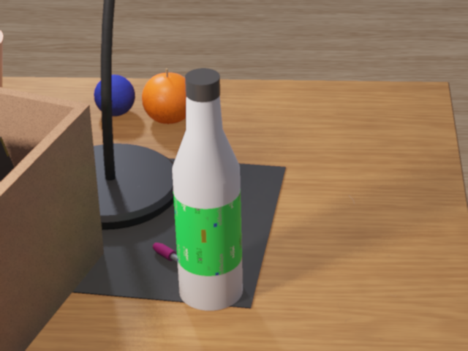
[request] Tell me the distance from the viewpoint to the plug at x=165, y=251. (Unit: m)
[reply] Close to 1.26 metres.
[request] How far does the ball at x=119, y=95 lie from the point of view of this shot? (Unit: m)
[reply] Maybe 1.48 metres.
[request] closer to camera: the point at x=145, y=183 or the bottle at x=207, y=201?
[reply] The bottle at x=207, y=201 is the nearer one.
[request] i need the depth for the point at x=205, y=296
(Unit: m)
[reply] Depth: 1.19 metres.
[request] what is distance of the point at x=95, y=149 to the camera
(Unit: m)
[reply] The depth is 1.41 metres.
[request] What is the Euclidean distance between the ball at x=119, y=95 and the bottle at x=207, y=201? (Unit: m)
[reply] Around 0.38 metres.
